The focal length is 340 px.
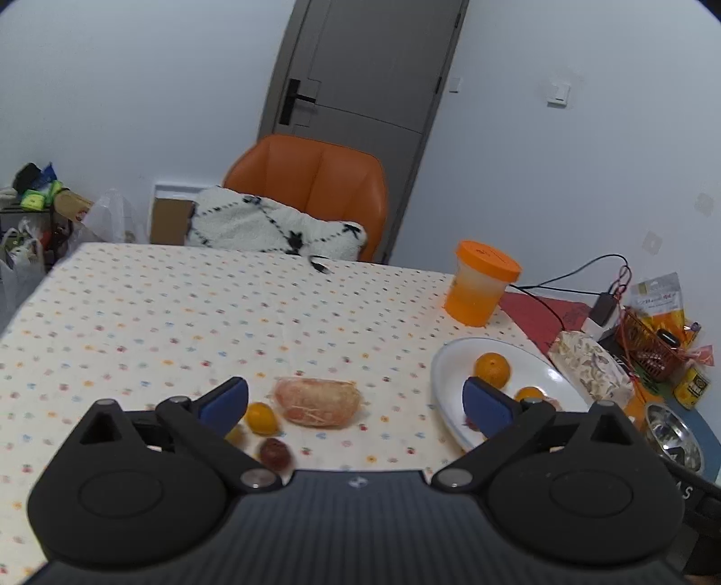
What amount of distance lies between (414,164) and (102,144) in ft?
5.446

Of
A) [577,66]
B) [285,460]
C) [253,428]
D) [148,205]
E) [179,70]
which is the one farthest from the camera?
[148,205]

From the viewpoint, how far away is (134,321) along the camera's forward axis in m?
0.295

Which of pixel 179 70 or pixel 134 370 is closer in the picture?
pixel 134 370

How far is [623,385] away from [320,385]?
398mm

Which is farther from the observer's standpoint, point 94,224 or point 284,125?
point 284,125

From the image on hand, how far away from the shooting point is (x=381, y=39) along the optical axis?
1.293m

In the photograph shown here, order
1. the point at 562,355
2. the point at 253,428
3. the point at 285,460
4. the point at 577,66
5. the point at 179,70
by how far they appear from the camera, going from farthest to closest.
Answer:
the point at 179,70 → the point at 577,66 → the point at 562,355 → the point at 253,428 → the point at 285,460

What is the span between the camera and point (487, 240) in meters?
1.248

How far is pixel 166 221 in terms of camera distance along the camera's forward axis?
1381mm

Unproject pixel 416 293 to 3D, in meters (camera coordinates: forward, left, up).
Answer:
(0.527, -0.093, 0.012)

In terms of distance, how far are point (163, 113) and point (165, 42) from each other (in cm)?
37.2

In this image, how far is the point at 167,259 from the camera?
0.418 m

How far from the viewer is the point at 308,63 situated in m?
1.280

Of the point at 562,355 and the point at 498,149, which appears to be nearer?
the point at 562,355

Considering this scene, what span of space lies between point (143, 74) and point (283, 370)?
1.635m

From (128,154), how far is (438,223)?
61.90 inches

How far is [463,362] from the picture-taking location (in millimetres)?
350

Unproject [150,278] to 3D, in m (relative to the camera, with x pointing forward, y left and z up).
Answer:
(0.367, 0.261, 0.028)

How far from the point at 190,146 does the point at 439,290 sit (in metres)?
1.413

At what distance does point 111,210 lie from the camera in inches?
44.98

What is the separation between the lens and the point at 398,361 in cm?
36.4

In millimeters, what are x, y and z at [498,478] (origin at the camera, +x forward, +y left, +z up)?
(57, -28, -36)
